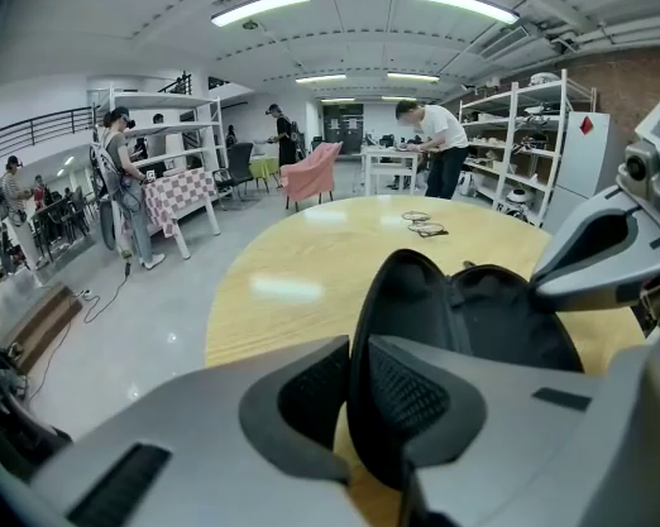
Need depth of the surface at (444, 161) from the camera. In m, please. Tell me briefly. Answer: It's roughly 1.54 meters from the lens.
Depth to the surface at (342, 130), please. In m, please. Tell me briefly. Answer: 5.20 meters or so.
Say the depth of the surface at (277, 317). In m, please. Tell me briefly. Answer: 0.18 meters, roughly.
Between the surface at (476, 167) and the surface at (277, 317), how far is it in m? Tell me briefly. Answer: Around 4.58 meters, point to point.
